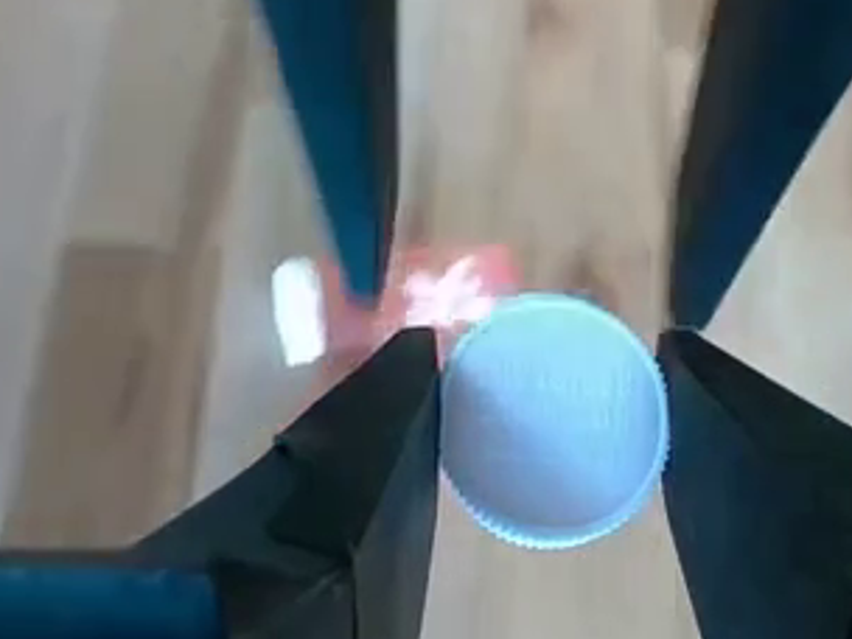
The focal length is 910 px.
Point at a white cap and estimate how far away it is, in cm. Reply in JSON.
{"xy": [550, 376], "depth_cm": 10.1}
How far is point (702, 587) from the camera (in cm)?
8.9
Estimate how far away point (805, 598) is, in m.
0.07
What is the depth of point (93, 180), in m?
0.26
